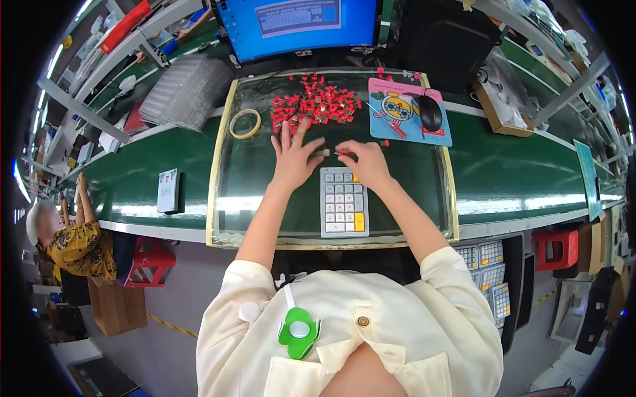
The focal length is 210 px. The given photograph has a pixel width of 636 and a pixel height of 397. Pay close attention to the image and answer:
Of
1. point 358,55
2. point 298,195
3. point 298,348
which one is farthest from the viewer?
point 298,195

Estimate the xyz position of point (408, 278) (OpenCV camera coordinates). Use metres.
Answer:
(0.212, 0.206, 0.489)

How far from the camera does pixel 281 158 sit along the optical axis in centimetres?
40.3

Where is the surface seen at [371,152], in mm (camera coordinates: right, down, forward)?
(78, -89, 362)

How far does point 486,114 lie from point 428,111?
376mm

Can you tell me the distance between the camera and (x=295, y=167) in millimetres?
389

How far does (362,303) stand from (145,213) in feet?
2.652

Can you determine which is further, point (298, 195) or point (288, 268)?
point (298, 195)

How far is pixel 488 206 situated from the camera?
51.6cm

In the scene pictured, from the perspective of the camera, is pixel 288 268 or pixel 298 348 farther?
pixel 288 268

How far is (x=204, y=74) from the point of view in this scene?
487mm

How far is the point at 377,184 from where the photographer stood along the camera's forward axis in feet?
1.218

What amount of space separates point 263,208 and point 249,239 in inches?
2.44

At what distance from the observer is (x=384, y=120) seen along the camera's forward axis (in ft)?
1.492

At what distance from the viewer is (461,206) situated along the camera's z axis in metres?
0.519

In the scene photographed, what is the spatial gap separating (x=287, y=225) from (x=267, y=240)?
55.9 centimetres

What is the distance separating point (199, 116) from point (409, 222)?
70.9 centimetres

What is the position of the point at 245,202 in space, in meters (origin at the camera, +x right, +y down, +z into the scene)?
(-0.236, 0.004, 0.549)

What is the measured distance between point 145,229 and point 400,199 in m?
0.830

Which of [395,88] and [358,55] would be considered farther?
[358,55]

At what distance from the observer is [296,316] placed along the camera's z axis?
22.8 cm

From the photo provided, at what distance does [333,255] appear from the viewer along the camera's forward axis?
657mm

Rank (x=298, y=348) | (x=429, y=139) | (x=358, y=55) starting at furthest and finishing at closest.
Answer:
(x=358, y=55) → (x=429, y=139) → (x=298, y=348)
